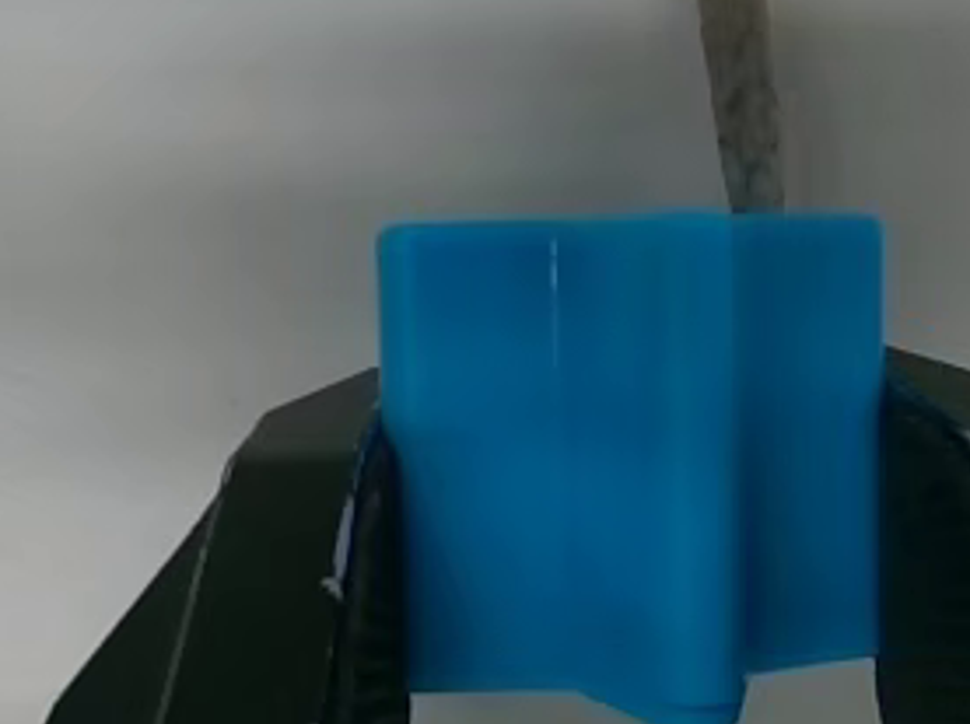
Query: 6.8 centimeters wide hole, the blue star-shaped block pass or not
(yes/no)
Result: yes
